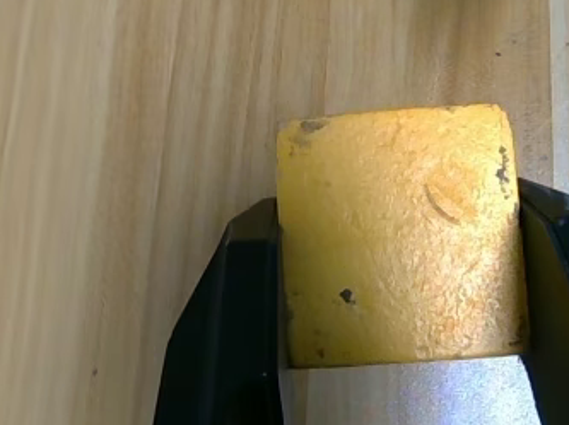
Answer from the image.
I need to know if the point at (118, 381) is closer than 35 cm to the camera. Yes.
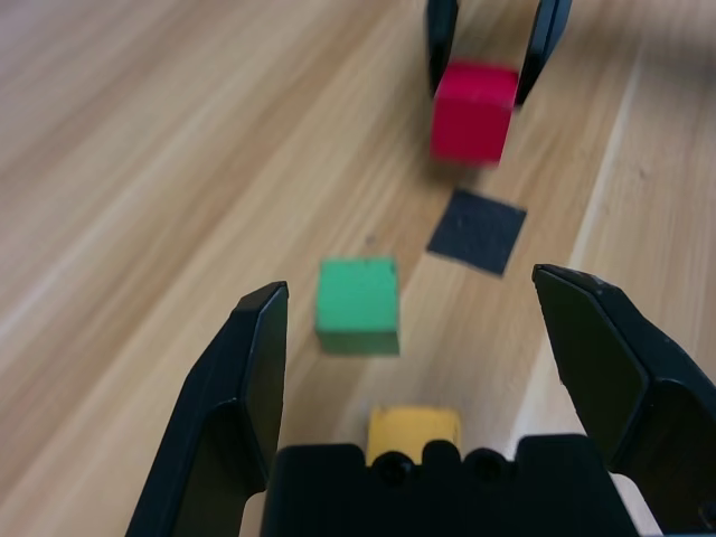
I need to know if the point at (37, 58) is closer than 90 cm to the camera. Yes.
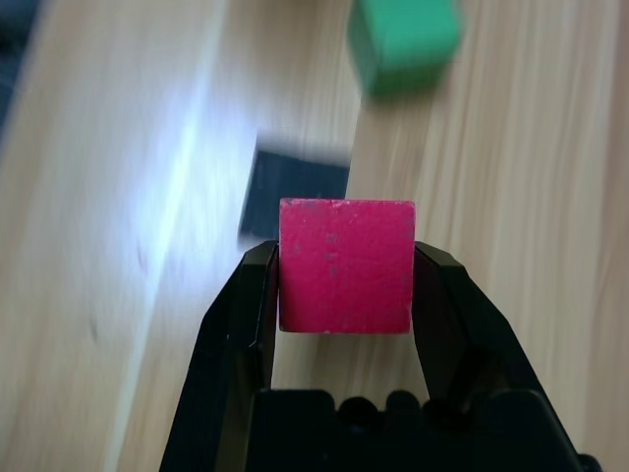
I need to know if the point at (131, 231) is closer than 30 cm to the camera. Yes.
